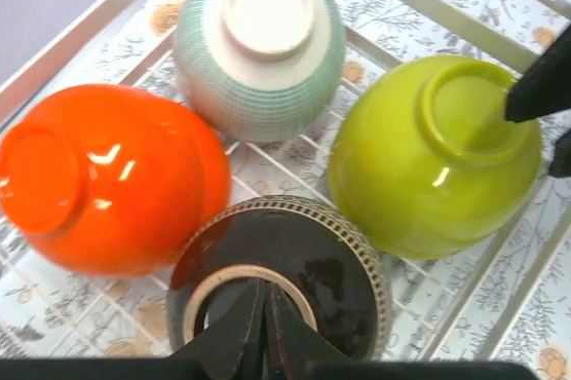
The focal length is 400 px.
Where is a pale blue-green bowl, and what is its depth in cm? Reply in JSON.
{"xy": [255, 64], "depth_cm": 21.3}
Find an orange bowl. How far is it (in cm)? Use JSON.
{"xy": [102, 181], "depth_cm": 18.3}
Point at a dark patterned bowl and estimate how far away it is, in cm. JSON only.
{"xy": [333, 269], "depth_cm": 15.9}
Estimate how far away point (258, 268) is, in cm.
15.2
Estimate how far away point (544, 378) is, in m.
0.27
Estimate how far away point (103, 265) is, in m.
0.20
